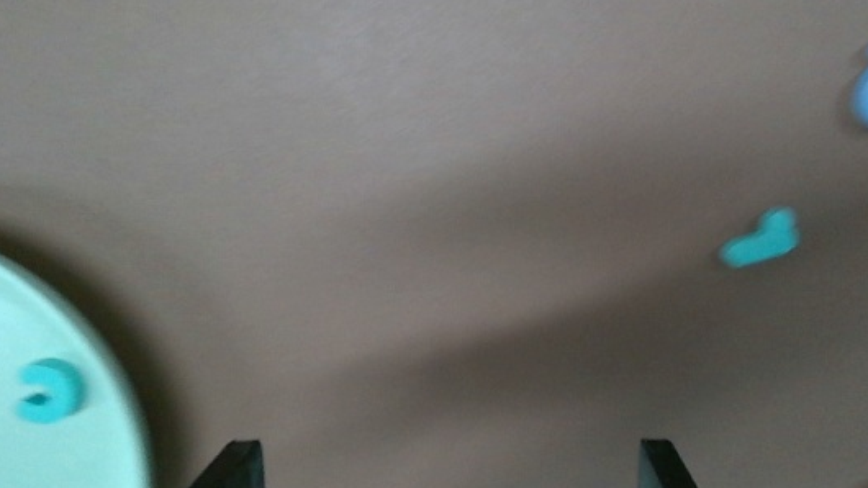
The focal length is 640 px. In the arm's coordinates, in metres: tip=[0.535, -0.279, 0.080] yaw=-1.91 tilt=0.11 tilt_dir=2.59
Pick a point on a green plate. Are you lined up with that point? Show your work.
Green plate: pixel (56, 467)
Going straight down, the gripper lands at: (472, 327)
Gap right in the image ≈ -0.169 m
Gap up in the image ≈ -0.054 m
Image right, in the arm's axes = (cos(yaw), sin(yaw)) = (cos(-1.91), sin(-1.91)) = (-0.333, -0.943)
Image up, in the arm's axes = (-sin(yaw), cos(yaw)) = (0.943, -0.333)
Move = gap right × image right + gap up × image up = -0.169 × (-0.333, -0.943) + (-0.054) × (0.943, -0.333) = (0.005, 0.177) m
New position = tip + move = (0.535, -0.279) + (0.005, 0.177) = (0.540, -0.102) m
Distance to move = √(0.005² + 0.177²) = 0.177 m
Lined up (within 0.02 m)? 0.177 ≥ 0.02, so no
